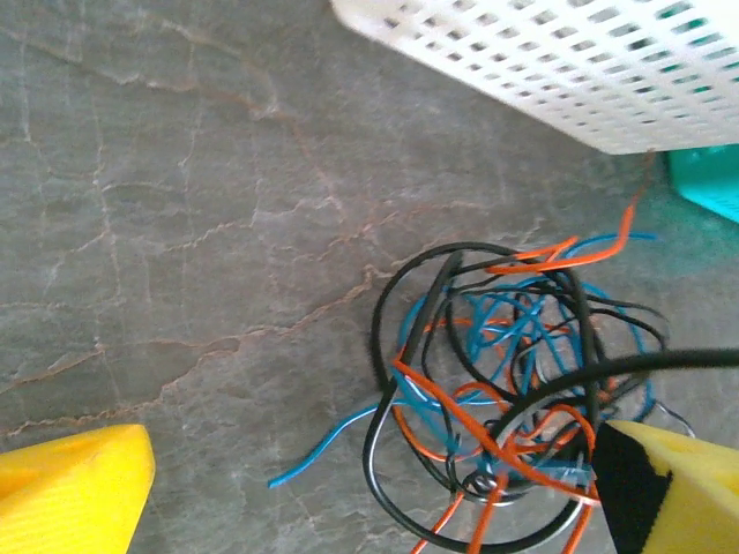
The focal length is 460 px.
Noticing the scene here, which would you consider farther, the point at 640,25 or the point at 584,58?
the point at 584,58

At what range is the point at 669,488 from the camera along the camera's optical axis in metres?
0.07

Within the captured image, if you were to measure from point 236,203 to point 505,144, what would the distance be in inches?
5.50

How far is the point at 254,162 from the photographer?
0.488 ft

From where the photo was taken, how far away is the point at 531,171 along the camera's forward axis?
0.23 meters

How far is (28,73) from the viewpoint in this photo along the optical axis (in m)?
0.12

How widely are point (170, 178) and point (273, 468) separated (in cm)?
9.2

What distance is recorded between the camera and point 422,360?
173mm

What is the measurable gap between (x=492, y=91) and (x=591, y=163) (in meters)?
0.10

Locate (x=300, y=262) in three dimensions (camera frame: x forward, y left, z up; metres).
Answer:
(0.153, 0.021, 0.005)

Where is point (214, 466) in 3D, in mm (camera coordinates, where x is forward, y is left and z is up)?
(128, 43, -54)

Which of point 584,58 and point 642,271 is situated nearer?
point 584,58

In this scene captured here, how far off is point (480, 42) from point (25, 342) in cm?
16.8

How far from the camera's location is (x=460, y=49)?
0.554 ft

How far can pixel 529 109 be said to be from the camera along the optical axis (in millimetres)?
213

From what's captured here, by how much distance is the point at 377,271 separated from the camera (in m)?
0.17

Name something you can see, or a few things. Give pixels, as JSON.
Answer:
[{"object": "knot", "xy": [508, 392]}]

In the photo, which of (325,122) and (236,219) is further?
(325,122)
